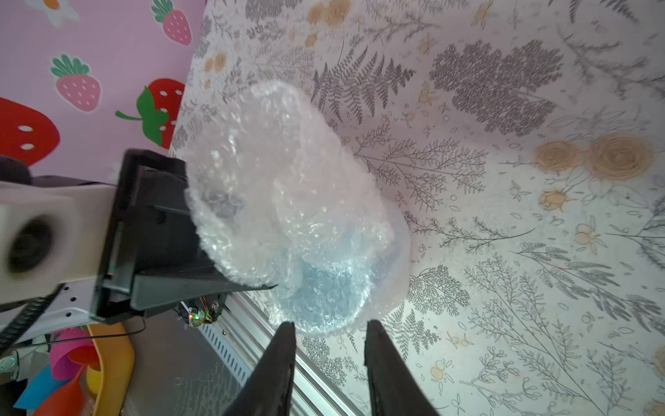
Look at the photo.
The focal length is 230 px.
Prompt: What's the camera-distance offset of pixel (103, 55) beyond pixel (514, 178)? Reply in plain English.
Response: Estimated 0.244 m.

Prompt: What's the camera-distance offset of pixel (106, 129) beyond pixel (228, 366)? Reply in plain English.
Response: Estimated 0.087 m.

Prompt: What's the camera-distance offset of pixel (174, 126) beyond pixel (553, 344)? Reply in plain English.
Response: Estimated 0.411 m.

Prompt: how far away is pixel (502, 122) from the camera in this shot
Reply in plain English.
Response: 0.248 m.

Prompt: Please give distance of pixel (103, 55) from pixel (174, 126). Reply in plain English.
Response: Roughly 0.180 m in a straight line.

